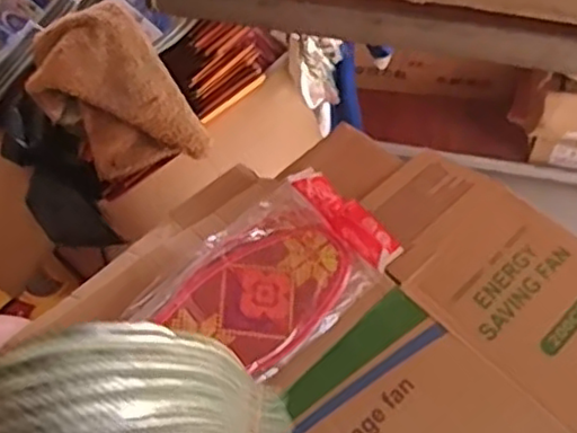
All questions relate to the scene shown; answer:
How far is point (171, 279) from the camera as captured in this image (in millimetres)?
541

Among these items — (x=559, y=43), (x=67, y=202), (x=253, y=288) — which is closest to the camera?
(x=559, y=43)

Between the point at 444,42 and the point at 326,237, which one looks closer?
the point at 444,42

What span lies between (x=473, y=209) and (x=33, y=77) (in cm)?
47.2

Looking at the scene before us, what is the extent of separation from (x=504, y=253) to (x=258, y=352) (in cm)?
22.6

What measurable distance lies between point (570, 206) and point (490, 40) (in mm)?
940

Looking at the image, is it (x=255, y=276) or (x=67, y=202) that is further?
(x=67, y=202)

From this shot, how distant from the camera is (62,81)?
0.751 metres

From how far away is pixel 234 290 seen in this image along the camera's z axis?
53.8 centimetres

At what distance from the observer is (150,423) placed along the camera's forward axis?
27.9 cm

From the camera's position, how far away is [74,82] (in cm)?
75.3

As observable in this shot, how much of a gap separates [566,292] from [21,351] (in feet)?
1.525

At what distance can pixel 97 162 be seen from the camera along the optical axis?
78.2 cm

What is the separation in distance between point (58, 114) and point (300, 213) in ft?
1.136

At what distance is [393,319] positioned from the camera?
0.572m

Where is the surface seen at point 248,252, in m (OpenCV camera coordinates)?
(-0.031, 0.026, 0.554)

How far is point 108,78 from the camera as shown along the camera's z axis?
2.482ft

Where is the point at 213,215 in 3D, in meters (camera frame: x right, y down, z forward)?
(-0.063, -0.001, 0.599)

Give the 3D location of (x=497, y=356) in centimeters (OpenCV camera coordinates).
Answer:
(15.4, 10.3, 56.4)

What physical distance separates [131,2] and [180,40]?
74 millimetres

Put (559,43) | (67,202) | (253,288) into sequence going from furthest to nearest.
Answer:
(67,202), (253,288), (559,43)

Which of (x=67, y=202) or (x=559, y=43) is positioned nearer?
(x=559, y=43)

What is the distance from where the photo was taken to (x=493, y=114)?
3.760 feet
